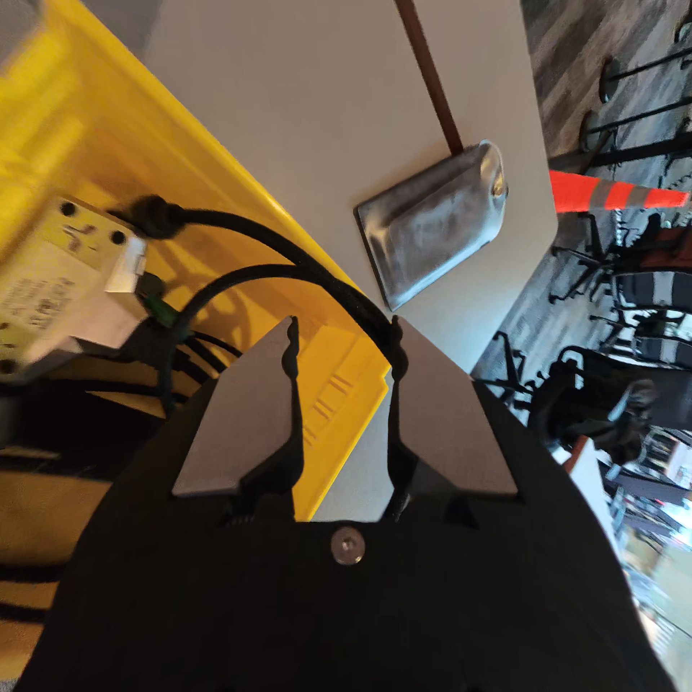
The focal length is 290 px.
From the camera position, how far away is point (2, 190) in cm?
11.1

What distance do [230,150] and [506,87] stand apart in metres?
0.348

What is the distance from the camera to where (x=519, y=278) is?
474 mm

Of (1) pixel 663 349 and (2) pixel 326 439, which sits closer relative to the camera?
(2) pixel 326 439

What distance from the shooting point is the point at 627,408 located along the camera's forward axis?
4.761 feet

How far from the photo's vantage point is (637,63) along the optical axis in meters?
2.124

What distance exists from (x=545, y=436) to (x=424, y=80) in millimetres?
1783

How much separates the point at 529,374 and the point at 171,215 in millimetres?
2803

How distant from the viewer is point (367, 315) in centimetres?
12.7

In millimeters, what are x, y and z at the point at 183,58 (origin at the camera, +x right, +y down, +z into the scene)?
(-99, -176, 177)

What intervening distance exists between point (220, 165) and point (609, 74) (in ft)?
10.072

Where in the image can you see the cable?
[262, 239]

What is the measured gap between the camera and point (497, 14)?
306 millimetres

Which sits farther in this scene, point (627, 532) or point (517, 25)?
point (627, 532)

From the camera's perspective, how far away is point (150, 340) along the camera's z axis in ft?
0.541

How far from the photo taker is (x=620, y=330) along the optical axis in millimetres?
3025

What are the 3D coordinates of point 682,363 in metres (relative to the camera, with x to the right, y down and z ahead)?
(3.063, 0.159, 2.646)

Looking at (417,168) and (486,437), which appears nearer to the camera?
(486,437)
